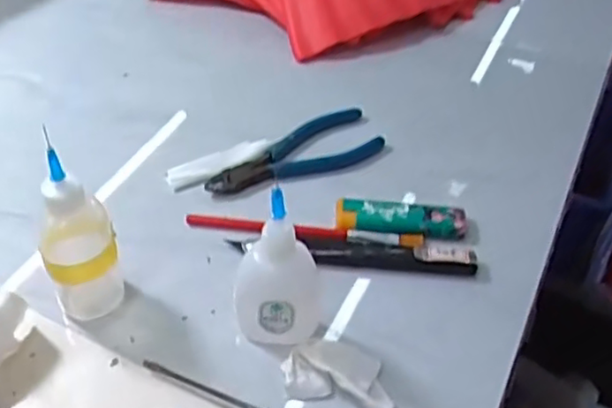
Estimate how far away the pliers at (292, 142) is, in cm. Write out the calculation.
Edge pixels: (210, 192), (380, 136)
Real size across the line of sight: about 12.3 cm
Apparent size = sqrt((380 - 210)^2 + (192 - 136)^2) = 179 px
Focal length: about 660 px
Depth = focal length * real size / apparent size = 660 * 12.3 / 179 = 45.4 cm
